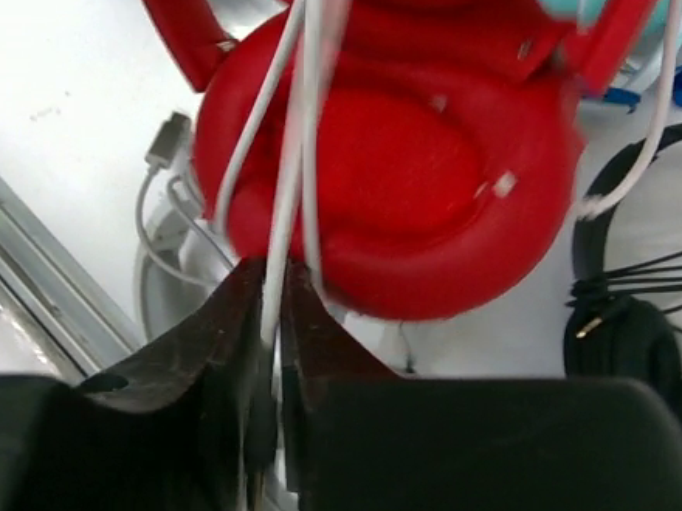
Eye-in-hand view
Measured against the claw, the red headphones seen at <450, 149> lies right.
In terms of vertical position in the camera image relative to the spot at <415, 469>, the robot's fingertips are further up.
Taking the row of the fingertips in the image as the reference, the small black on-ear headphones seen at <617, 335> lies below it.
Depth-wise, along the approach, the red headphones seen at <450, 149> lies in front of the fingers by 1.8 cm.
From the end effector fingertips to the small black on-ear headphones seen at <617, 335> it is 22.0 cm.
